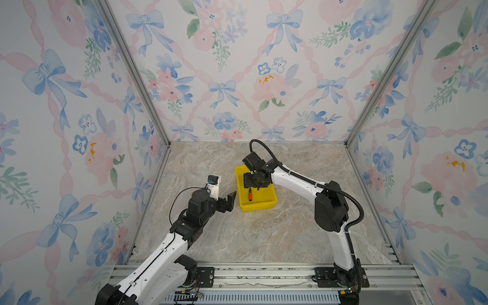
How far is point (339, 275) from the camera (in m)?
0.662
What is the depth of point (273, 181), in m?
0.669
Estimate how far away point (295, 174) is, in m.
0.618
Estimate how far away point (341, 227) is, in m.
0.570
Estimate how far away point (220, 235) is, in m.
0.862
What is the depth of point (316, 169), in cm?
109.6
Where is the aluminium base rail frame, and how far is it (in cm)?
(289, 272), 77.6 cm
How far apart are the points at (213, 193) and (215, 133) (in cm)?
59.0
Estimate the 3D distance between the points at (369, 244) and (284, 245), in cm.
37.3
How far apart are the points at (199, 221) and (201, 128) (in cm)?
71.2
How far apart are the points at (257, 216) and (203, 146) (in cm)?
56.7
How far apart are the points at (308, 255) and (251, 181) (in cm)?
39.9
